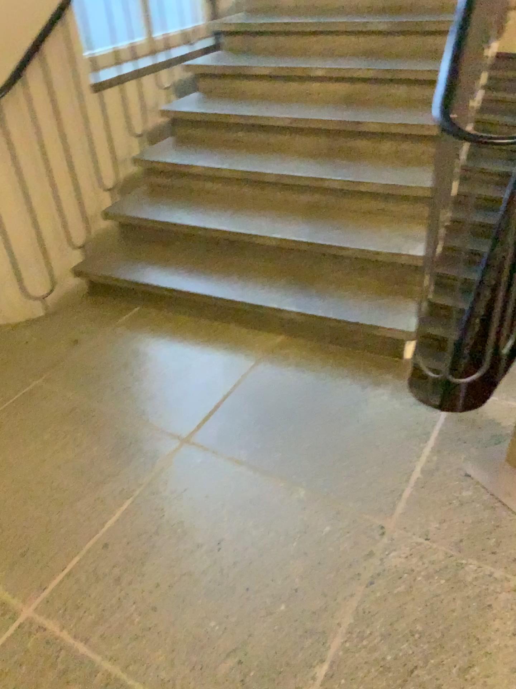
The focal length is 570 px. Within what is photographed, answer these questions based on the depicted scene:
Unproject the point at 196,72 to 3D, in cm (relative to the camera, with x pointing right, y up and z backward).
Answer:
(-37, 161, -345)

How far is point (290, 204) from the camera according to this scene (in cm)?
268

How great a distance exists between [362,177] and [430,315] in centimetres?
89

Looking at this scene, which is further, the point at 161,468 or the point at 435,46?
the point at 435,46

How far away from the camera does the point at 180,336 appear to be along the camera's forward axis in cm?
242

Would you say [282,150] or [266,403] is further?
[282,150]

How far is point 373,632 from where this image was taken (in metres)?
1.36

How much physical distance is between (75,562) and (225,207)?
1.78 metres

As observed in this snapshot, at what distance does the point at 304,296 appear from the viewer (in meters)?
2.35

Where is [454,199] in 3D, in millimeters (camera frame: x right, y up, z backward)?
(619, 432, -1776)

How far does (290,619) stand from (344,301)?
1.27 metres

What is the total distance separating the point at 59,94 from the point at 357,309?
1807 mm

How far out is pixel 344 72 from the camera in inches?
117

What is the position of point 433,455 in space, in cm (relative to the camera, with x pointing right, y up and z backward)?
(56, -37, -179)

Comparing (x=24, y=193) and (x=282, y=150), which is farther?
(x=282, y=150)

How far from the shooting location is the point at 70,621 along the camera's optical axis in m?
1.42

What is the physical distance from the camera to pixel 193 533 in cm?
161

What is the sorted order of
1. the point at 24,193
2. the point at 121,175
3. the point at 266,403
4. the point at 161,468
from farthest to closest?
the point at 121,175, the point at 24,193, the point at 266,403, the point at 161,468

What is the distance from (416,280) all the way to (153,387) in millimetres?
1138

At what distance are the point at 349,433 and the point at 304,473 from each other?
0.23 metres

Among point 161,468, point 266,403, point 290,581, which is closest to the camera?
point 290,581

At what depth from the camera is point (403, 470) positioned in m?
1.75

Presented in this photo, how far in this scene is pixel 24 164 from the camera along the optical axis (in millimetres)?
2664
